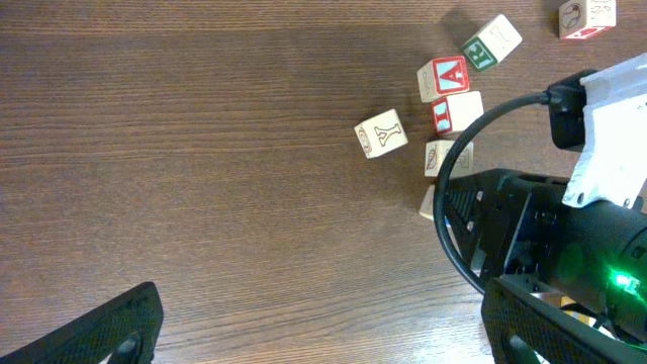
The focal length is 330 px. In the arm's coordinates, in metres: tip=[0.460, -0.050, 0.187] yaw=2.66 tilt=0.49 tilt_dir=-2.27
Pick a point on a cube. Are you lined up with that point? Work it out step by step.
Cube: pixel (488, 47)
Where the gripper would land: (297, 224)
Gap right in the image ~ 0.160 m
Gap up in the image ~ 0.154 m
Image right, in the arm's axes = (cos(yaw), sin(yaw)) = (cos(2.66), sin(2.66)) = (-0.886, 0.463)
Image up, in the arm's axes = (-sin(yaw), cos(yaw)) = (-0.463, -0.886)
Move = gap right * image right + gap up * image up = 0.160 * (-0.886, 0.463) + 0.154 * (-0.463, -0.886) = (-0.213, -0.062) m
Goal = tip + move = (0.460, -0.050) + (-0.213, -0.062) = (0.247, -0.112) m
Length of the move = sqrt((-0.213)**2 + (-0.062)**2) = 0.222 m
Lined up (within 0.02 m)? 0.222 >= 0.02, so no
